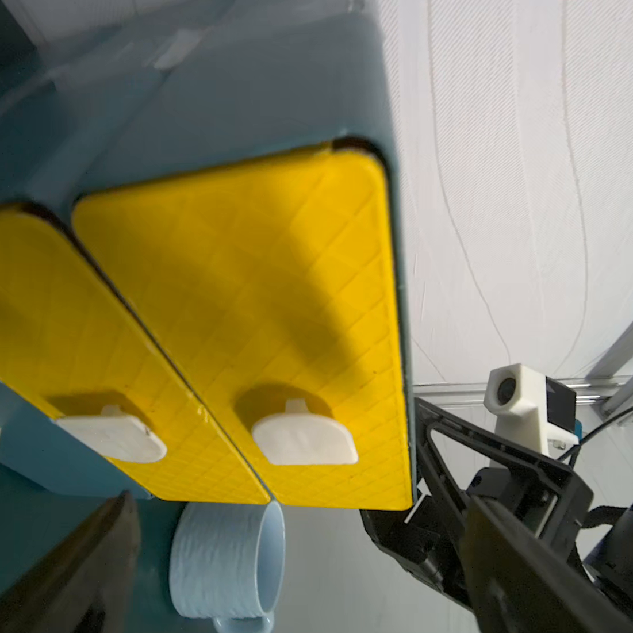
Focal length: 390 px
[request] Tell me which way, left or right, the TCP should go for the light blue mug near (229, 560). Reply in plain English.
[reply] In this image, the light blue mug near (229, 560) sits on the gripper's left.
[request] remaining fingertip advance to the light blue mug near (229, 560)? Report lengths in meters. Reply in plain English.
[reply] Looking down the gripper's axis, the fingertips are behind the light blue mug near (229, 560) by 0.146 meters.
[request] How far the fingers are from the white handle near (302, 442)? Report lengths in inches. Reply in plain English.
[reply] The white handle near (302, 442) lies roughly 1.3 inches from the fingertips.
